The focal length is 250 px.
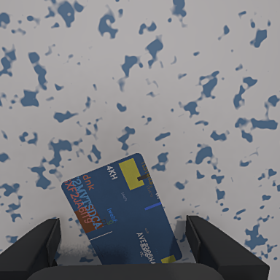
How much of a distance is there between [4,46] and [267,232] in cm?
20.4

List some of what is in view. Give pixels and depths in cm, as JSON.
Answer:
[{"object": "card", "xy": [123, 214], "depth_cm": 16.2}]

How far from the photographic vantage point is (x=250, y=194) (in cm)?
17.0

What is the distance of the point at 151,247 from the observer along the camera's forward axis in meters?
0.172

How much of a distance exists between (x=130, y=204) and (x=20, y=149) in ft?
0.251

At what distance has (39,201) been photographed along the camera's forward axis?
15.3 cm

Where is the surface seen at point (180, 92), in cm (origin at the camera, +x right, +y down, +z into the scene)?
(2.3, -2.7, 14.5)

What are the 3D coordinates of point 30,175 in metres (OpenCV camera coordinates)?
(-0.067, 0.022, 0.148)

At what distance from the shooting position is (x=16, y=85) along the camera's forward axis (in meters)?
0.133

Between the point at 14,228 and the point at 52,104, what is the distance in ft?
0.283

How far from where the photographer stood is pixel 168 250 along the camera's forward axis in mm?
174

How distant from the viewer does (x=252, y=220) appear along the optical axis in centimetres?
17.6

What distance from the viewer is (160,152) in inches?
6.06

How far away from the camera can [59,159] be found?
0.147 m
